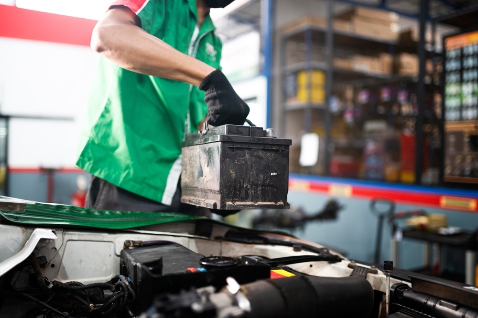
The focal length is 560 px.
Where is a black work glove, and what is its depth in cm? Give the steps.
Location: (222, 101)
Edge pixels: (208, 75), (236, 124)
Size in the image = √((236 - 208)² + (124 - 75)²) = 56 px
Physical size ≈ 12.8 cm
Depth = focal length · physical size / size in the image = 560 · 12.8 / 56 = 128.0 cm
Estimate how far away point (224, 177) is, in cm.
118.1
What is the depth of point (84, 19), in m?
1.503
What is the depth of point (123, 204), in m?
1.451
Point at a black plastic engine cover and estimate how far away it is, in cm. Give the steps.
Location: (177, 272)
Edge pixels: (120, 269), (269, 272)
Size in the image = √((269 - 120)² + (272 - 269)²) = 149 px
Physical size ≈ 26.8 cm
Depth = focal length · physical size / size in the image = 560 · 26.8 / 149 = 100.7 cm
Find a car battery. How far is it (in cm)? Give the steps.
Location: (235, 169)
Edge pixels: (182, 166), (287, 170)
Size in the image = √((287 - 182)² + (170 - 166)²) = 105 px
Physical size ≈ 22.8 cm
Depth = focal length · physical size / size in the image = 560 · 22.8 / 105 = 121.6 cm
